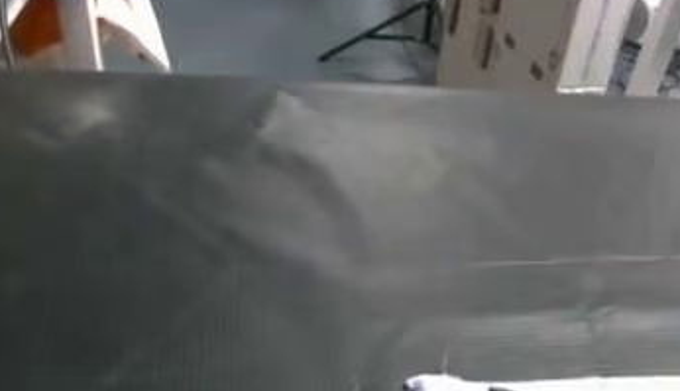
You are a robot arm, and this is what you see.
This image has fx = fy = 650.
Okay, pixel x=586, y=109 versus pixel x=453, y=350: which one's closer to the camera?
Pixel x=453, y=350

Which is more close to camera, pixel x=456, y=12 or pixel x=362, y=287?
Pixel x=362, y=287

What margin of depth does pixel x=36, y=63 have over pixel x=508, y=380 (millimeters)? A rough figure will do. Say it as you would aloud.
Seven hundred thirty-seven millimetres

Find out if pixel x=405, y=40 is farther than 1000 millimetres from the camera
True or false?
True

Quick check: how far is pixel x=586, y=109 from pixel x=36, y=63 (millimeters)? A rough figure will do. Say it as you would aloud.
Eight hundred twenty millimetres

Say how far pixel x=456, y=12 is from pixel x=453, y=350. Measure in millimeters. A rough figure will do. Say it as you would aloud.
One thousand six hundred thirty-two millimetres

